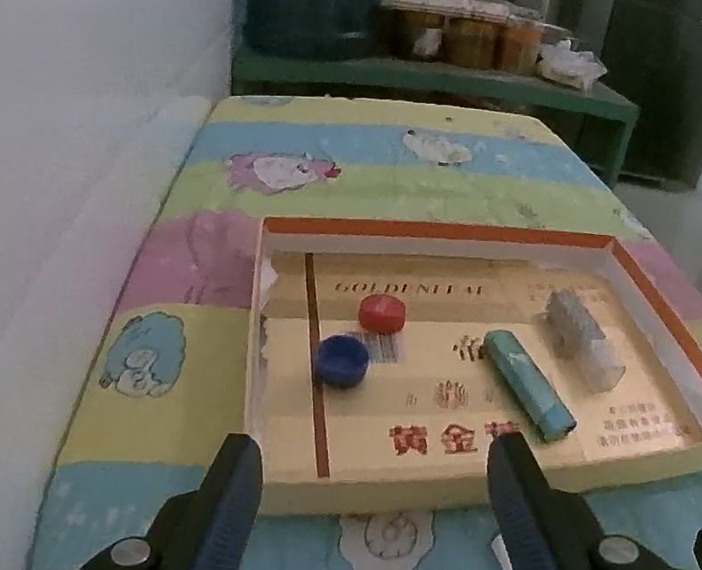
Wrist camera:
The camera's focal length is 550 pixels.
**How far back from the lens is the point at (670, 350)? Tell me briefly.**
35.1 cm or so.

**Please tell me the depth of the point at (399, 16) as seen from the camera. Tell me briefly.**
About 95.6 cm from the camera.

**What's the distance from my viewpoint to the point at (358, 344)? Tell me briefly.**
31.9 cm or so.

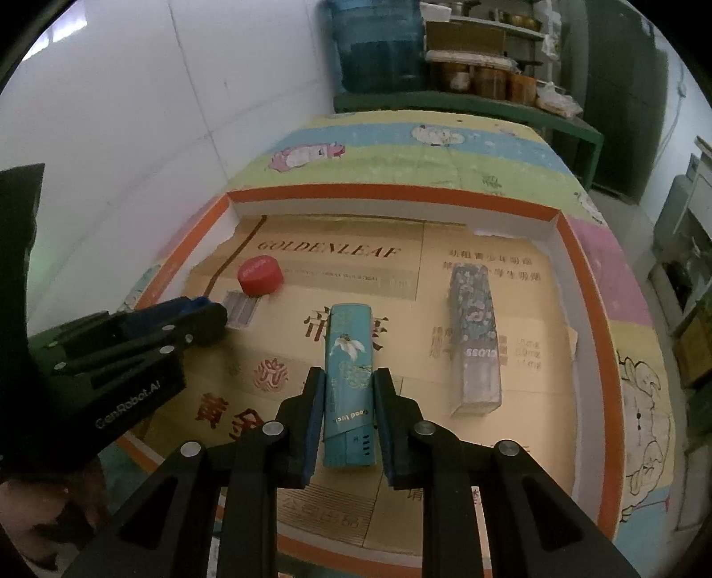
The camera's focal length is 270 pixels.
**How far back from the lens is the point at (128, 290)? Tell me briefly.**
22.9 cm or so.

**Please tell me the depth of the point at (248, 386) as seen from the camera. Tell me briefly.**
About 14.2 cm from the camera.

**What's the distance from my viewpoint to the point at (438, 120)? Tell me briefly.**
40.9 cm or so.

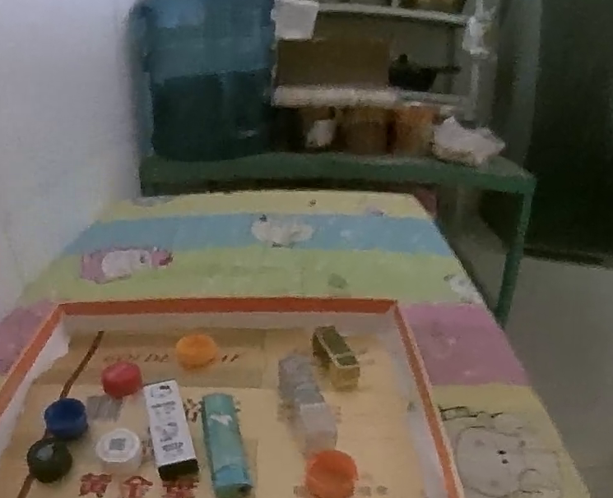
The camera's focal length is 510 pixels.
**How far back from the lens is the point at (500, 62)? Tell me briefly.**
203.9 cm or so.

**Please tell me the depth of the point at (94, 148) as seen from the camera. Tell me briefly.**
About 75.1 cm from the camera.

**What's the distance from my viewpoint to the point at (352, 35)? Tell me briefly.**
211.6 cm or so.

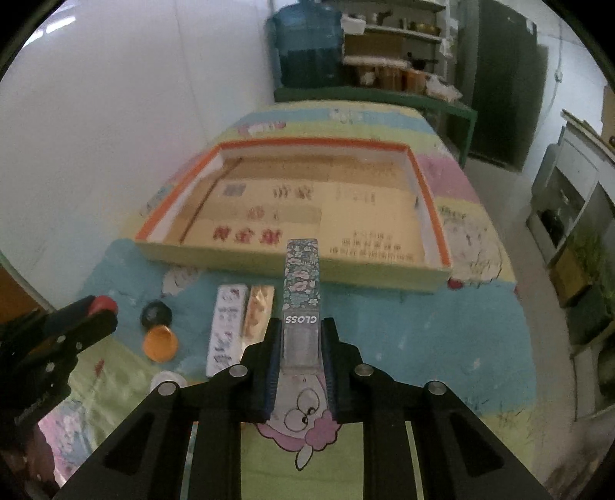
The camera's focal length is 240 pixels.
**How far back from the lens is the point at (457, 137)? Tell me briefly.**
149.8 cm or so.

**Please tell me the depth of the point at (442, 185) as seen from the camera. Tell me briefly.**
About 27.8 cm from the camera.

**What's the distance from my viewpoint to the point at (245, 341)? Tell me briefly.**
15.1 cm or so.

